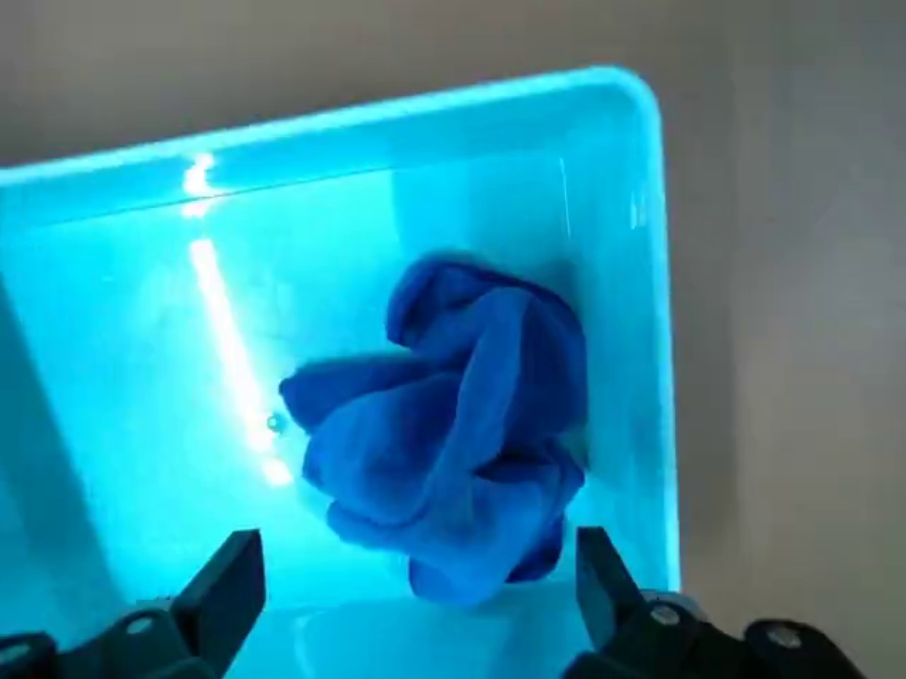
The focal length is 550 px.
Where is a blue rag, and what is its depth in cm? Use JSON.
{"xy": [439, 459], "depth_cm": 21.2}
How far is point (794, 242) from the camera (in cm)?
24.0
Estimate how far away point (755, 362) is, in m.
0.255
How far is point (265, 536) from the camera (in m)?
0.287
